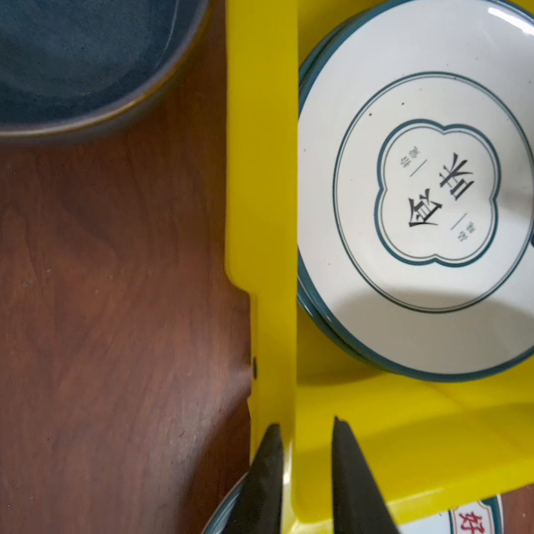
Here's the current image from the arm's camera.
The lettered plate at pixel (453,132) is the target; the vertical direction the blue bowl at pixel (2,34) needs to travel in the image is down.
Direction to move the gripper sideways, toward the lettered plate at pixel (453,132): right.
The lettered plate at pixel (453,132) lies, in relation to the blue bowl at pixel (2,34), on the right side of it in the image.
